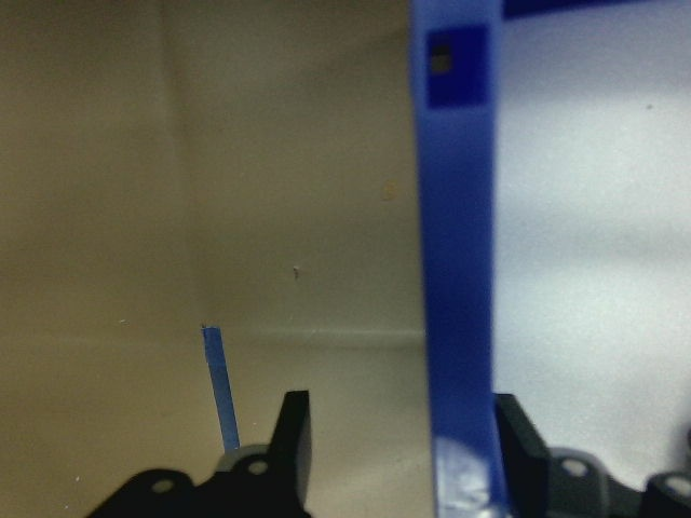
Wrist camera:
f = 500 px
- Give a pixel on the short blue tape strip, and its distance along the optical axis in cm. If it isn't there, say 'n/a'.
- (221, 382), 26.3 cm
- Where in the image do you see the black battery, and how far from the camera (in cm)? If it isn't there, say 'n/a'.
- n/a
